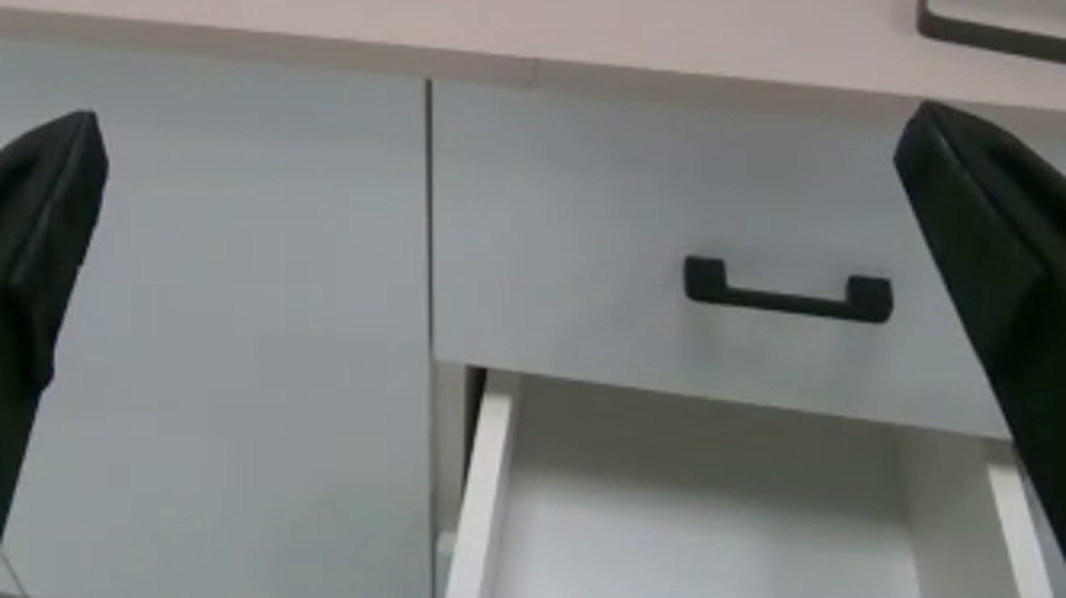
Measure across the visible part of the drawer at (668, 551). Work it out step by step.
Real size ≈ 32.6 cm
Edge pixels: (455, 547), (1041, 558)
Apparent size = √((1041 - 455)² + (558 - 547)²) = 586 px
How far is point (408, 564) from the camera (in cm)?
79.9
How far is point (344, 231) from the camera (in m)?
0.573
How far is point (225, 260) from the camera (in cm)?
60.6
